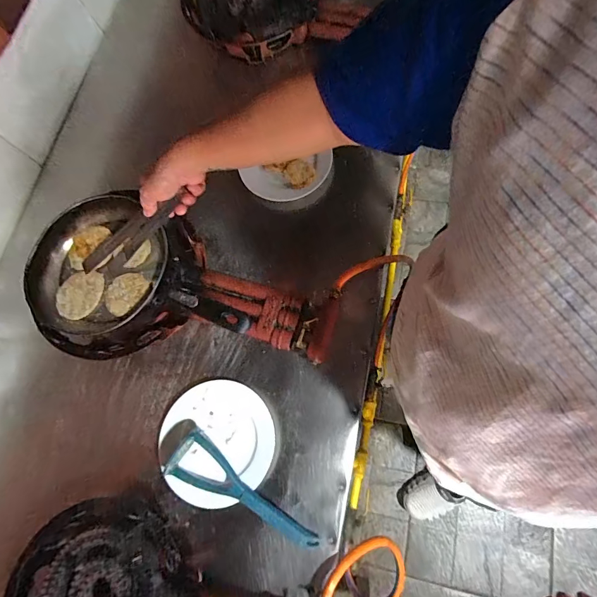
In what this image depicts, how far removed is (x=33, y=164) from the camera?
0.932 metres

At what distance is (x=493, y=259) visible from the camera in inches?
8.92

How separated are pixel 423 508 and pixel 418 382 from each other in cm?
92.3

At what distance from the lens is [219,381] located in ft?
2.347

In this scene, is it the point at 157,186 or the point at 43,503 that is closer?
the point at 157,186

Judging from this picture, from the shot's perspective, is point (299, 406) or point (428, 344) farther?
point (299, 406)

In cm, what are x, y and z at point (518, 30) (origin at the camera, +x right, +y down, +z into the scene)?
(10.8, -13.2, 17.5)

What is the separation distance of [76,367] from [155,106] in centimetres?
67.0

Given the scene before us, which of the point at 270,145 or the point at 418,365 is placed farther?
the point at 270,145

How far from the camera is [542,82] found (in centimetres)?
17.1

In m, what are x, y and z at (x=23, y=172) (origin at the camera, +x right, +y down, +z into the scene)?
(-0.629, -0.293, 0.927)

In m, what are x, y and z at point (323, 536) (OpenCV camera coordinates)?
(0.044, 0.385, 0.644)

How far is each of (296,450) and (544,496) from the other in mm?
432

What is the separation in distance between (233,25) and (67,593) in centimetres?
111.0

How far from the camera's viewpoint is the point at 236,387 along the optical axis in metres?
0.711

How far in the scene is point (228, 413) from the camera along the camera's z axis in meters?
0.711

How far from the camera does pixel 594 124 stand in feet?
0.521

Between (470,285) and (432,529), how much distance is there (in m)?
1.147

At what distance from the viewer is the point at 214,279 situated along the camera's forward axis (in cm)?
73.0

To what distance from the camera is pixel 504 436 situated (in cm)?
29.2

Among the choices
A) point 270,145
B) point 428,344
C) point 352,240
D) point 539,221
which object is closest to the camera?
point 539,221

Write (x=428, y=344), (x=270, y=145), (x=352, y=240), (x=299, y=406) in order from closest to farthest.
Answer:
(x=428, y=344), (x=270, y=145), (x=299, y=406), (x=352, y=240)

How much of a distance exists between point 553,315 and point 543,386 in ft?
0.177
